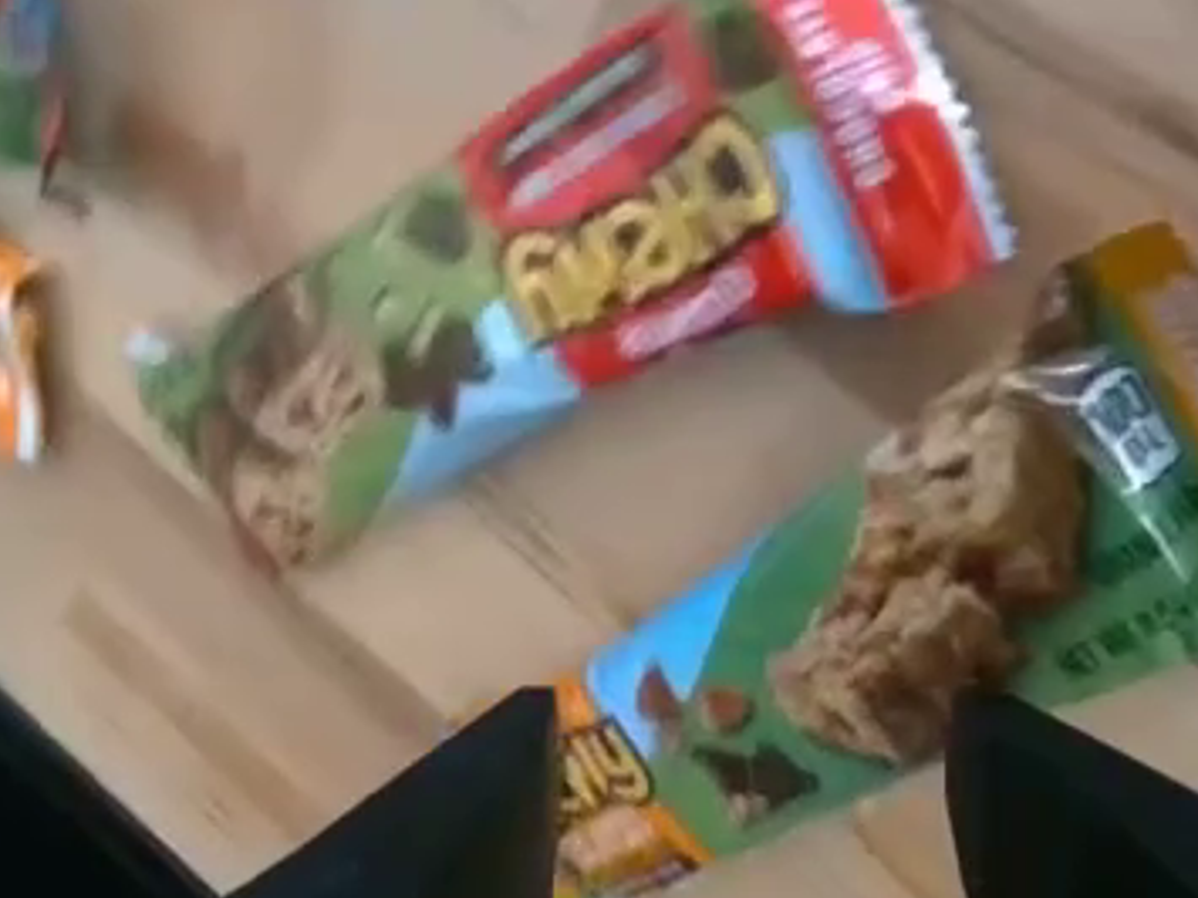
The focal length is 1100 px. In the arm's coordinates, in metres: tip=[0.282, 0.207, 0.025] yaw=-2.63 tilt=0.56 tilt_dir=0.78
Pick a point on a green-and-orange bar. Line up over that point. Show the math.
Green-and-orange bar: pixel (1007, 572)
Where the gripper would land: (821, 657)
Offset right in the image ~ 0.017 m
Offset up in the image ~ 0.016 m
Image right, in the arm's axes = (cos(yaw), sin(yaw)) = (cos(-2.63), sin(-2.63)) = (-0.872, -0.490)
Image up, in the arm's axes = (-sin(yaw), cos(yaw)) = (0.490, -0.872)
Move = offset right * image right + offset up * image up = 0.017 * (-0.872, -0.490) + 0.016 * (0.490, -0.872) = (-0.007, -0.022) m
Target = tip + move = (0.282, 0.207) + (-0.007, -0.022) = (0.275, 0.185) m
Distance to move = sqrt((-0.007)**2 + (-0.022)**2) = 0.023 m
Lined up already (within 0.02 m)? 0.023 >= 0.02, so no
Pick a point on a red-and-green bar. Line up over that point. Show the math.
Red-and-green bar: pixel (572, 251)
Where the gripper would land: (821, 657)
Offset right in the image ~ -0.031 m
Offset up in the image ~ 0.040 m
Image right, in the arm's axes = (cos(yaw), sin(yaw)) = (cos(-2.63), sin(-2.63)) = (-0.872, -0.490)
Image up, in the arm's axes = (-sin(yaw), cos(yaw)) = (0.490, -0.872)
Move = offset right * image right + offset up * image up = -0.031 * (-0.872, -0.490) + 0.040 * (0.490, -0.872) = (0.047, -0.020) m
Target = tip + move = (0.282, 0.207) + (0.047, -0.020) = (0.329, 0.187) m
Distance to move = sqrt(0.047**2 + (-0.020)**2) = 0.051 m
Lined up already (within 0.02 m)? 0.051 >= 0.02, so no
